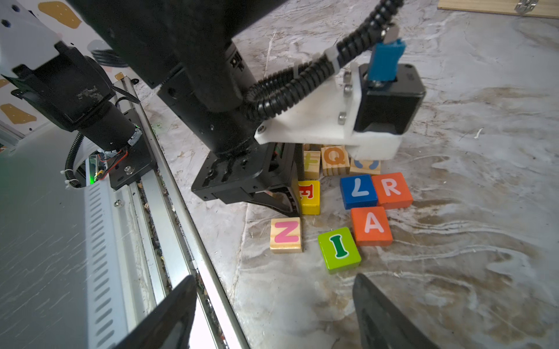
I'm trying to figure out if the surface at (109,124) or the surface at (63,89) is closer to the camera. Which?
the surface at (63,89)
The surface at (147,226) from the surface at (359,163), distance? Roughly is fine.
around 0.27 metres
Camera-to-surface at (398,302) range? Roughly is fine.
around 0.16 metres
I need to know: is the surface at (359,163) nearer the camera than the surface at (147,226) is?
yes
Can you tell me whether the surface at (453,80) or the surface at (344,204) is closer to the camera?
the surface at (344,204)
